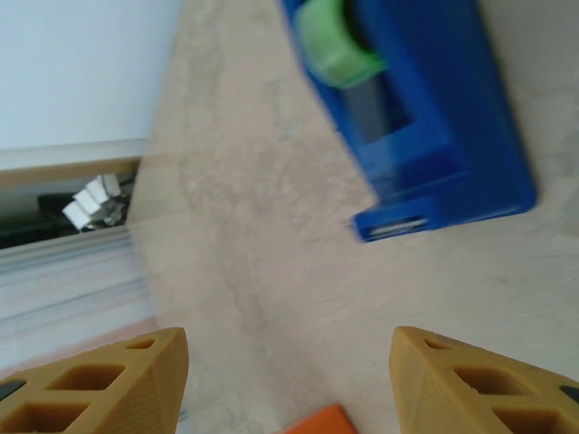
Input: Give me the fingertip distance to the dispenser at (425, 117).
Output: About 10.0 cm.
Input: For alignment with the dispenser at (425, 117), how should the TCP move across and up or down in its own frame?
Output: Right 5.3 cm, up 4.4 cm.
